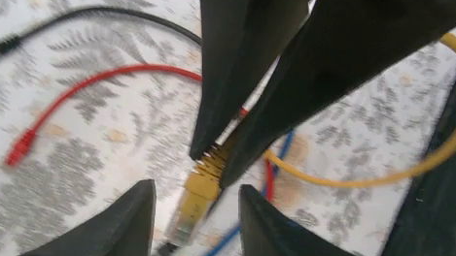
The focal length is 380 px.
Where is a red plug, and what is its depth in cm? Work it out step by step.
Position in the image: (21, 148)
Edges: (9, 165), (33, 130)
Size in pixels = √((33 − 9)² + (165 − 130)²) = 42 px
Actual size ≈ 3.8 cm
Distance = focal length × actual size / size in pixels = 380 × 3.8 / 42 = 34.4 cm
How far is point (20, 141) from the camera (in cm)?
34.7
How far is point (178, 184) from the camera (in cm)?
35.5
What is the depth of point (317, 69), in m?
0.09
